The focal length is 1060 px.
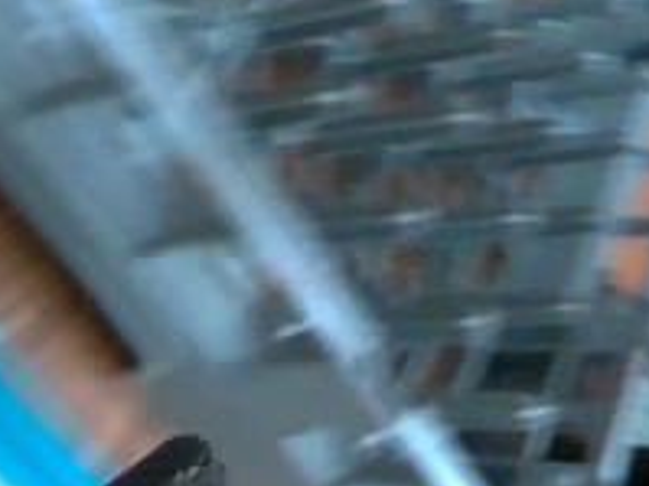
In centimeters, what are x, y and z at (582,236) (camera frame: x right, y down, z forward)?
(12.3, -0.3, 49.9)

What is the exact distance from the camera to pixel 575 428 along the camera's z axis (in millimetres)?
422

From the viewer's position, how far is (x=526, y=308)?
47.1 cm

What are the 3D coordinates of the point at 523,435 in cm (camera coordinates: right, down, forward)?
(8.0, 7.6, 42.5)

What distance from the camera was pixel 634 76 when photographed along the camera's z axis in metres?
0.56

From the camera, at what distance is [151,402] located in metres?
0.38

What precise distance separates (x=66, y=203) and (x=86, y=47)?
0.175 ft

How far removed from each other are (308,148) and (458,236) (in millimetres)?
93

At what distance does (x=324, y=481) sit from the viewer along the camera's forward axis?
0.38 meters

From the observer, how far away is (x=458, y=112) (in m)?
0.50

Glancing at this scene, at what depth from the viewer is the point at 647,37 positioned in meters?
0.59

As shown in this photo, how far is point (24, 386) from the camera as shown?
1.159 ft

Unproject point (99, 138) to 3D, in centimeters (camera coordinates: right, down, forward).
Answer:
(-5.9, -2.9, 29.9)

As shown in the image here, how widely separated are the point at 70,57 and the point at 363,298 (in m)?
0.21

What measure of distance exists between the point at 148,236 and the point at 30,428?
0.07 metres

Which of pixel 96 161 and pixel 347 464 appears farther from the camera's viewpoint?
pixel 347 464

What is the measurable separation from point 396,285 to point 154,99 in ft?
0.75

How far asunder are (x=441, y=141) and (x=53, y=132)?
0.781 ft

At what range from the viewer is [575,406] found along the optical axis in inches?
16.94
